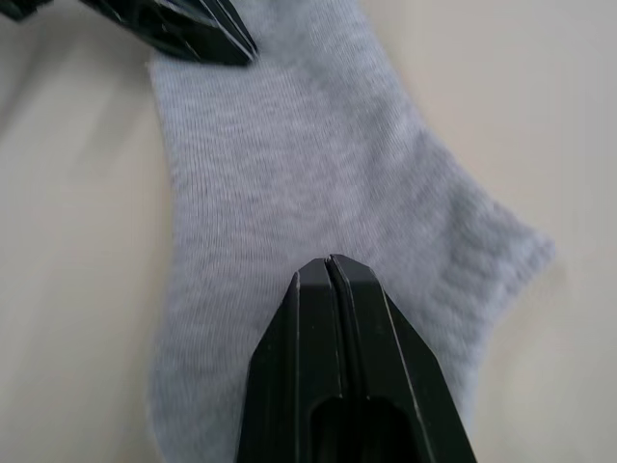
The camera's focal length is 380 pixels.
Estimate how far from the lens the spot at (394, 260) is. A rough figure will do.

9 centimeters

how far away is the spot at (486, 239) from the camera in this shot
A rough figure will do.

8 centimeters

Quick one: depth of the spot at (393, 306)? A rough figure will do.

7 centimeters

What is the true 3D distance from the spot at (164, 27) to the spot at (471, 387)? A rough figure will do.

14 centimeters

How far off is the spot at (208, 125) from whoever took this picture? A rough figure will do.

11 centimeters

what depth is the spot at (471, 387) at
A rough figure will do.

8 centimeters

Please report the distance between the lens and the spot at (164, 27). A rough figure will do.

13 centimeters

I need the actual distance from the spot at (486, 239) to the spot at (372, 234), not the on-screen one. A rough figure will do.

3 centimeters

